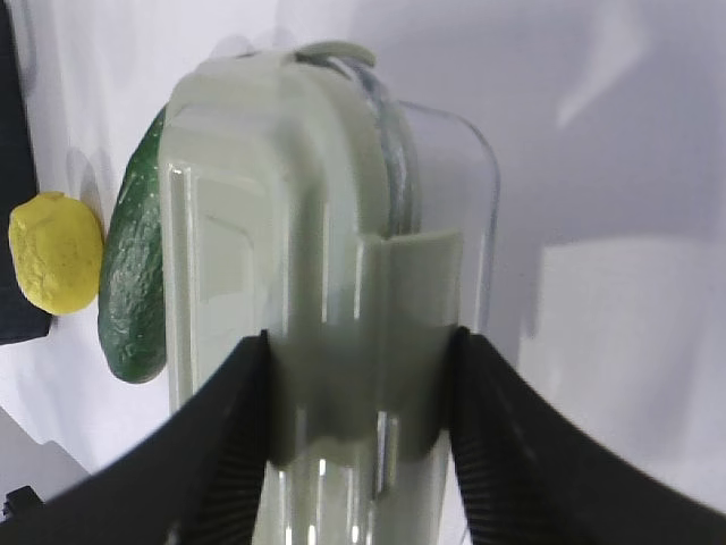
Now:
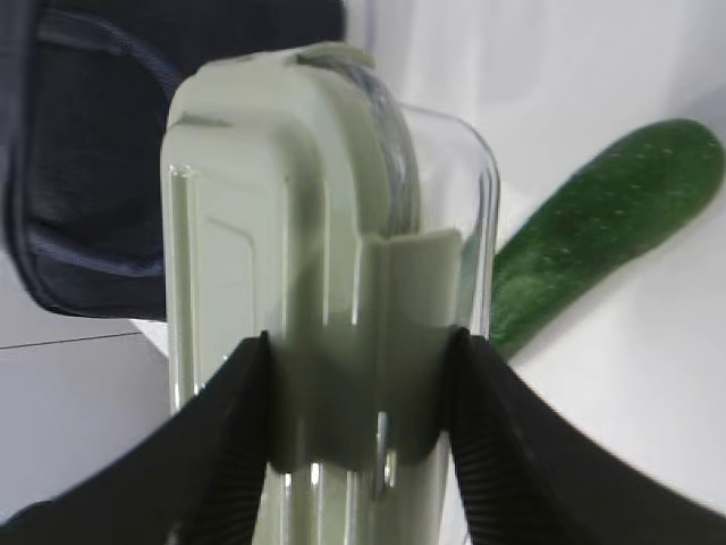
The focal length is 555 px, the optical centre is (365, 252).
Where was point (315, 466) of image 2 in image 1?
moved
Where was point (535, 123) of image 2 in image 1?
[145, 100]
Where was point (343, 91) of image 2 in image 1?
moved
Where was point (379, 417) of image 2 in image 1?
moved
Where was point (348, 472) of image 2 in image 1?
moved
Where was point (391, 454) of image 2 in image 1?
moved
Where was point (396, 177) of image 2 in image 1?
moved
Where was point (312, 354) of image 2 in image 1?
moved
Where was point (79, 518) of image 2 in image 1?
on the gripper
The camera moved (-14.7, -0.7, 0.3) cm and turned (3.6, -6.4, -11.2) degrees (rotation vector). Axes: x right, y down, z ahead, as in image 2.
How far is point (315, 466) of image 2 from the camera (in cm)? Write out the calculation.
In image 1: it moved, so can't triangulate
Depth by eye ~ 11.0 cm
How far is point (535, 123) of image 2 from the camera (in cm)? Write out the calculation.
In image 1: (145, 100)
Lens distortion: small
Corrected for the turn = (145, 100) rotated by (-3.6, 6.4, 11.2) degrees = (245, 109)
Parallax in x = 245 - 535 = -290 px
Pixels from centre = 245 - 365 = -120 px
Depth = (focal length * move right - pixels from centre * move ahead) / parallax = (555 * (-14.7) - (-120) * 0.3) / (-290) = (-8158.5 - (-36)) / (-290) = -8122.5 / (-290) = 28.0 cm
